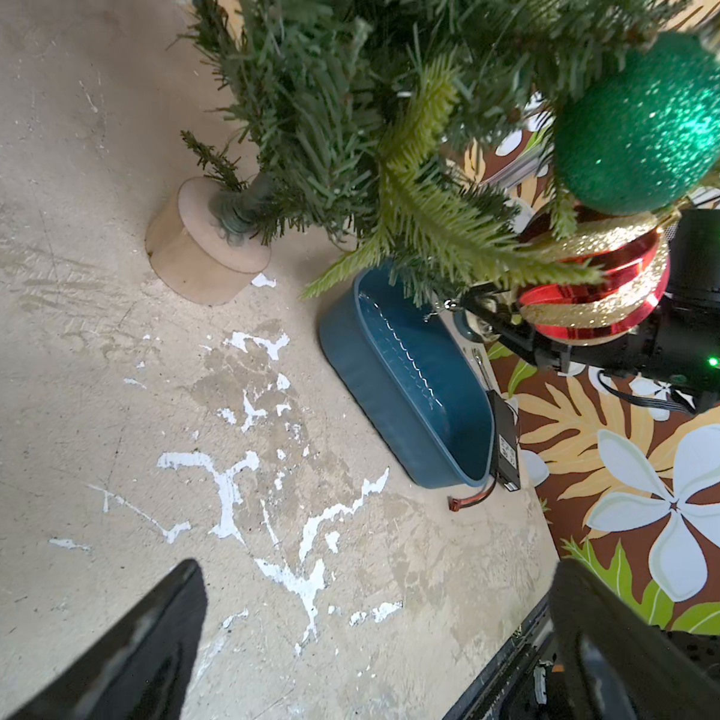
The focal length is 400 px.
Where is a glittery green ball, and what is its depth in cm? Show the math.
Position in the image: (642, 124)
Opposite edges: (607, 77), (695, 183)
Size in the image = √((695 - 607)² + (183 - 77)²) = 138 px
Actual size ≈ 4.8 cm
Depth = focal length × actual size / size in the image = 400 × 4.8 / 138 = 13.9 cm
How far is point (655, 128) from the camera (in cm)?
13.7
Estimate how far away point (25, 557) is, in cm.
18.3
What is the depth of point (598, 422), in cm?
73.6
